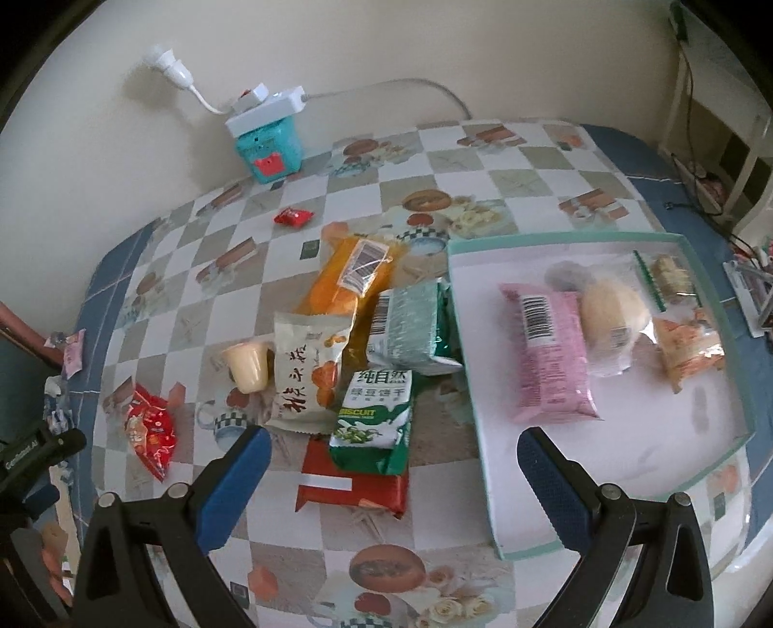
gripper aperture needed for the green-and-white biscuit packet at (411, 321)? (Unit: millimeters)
The green-and-white biscuit packet at (411, 321) is roughly 58 millimeters across.
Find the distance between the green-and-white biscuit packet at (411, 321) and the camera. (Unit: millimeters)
In this image, the depth of the green-and-white biscuit packet at (411, 321) is roughly 199 millimeters.
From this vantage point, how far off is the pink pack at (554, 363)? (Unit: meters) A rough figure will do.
The pink pack at (554, 363) sits 0.16 meters from the camera.
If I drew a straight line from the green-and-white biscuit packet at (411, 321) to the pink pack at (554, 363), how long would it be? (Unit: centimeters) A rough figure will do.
The distance separating the green-and-white biscuit packet at (411, 321) and the pink pack at (554, 363) is roughly 10 centimeters.
